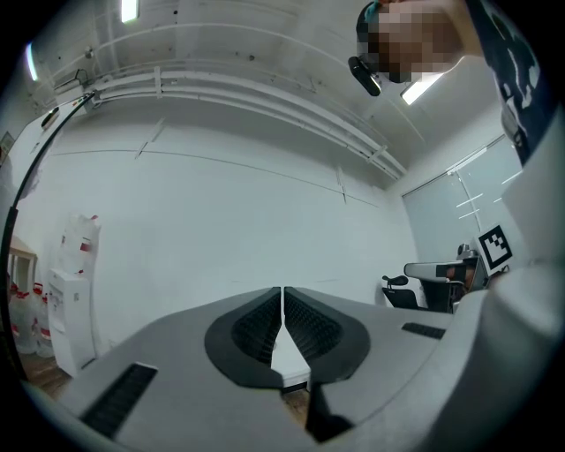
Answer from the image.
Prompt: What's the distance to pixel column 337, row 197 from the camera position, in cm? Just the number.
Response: 162.0

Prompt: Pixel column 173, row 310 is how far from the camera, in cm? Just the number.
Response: 67.5

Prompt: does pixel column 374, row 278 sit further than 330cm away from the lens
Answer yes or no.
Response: No

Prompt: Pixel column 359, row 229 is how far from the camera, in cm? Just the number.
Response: 157.2

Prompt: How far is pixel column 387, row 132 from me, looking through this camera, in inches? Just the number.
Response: 81.9

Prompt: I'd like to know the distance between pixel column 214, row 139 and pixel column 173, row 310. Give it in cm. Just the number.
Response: 163.5

